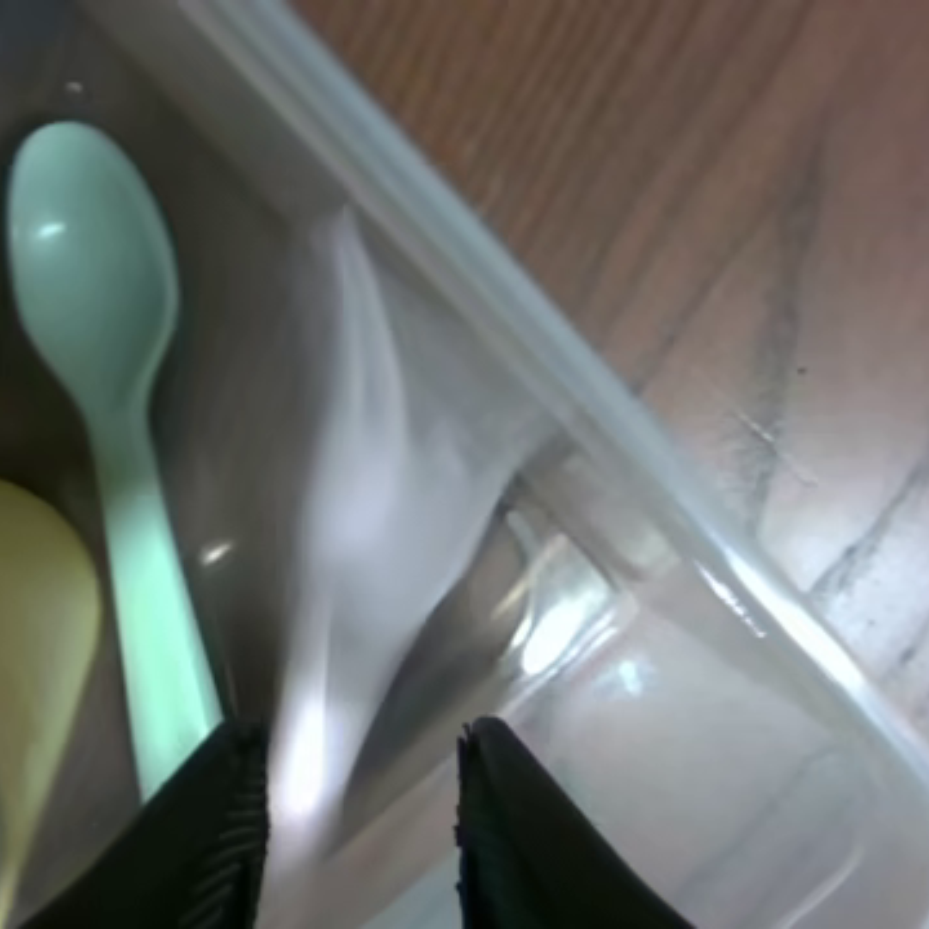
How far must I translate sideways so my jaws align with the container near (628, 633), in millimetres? 65mm to the right
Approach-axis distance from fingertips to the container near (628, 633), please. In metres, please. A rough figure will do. 0.09m
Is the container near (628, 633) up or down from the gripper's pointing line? down
